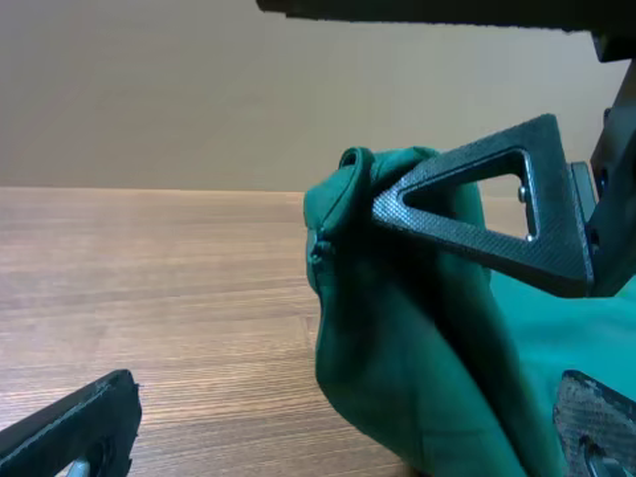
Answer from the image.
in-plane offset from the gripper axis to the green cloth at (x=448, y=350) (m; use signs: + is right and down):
[+0.041, +0.047]
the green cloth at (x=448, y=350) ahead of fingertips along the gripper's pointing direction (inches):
2.7
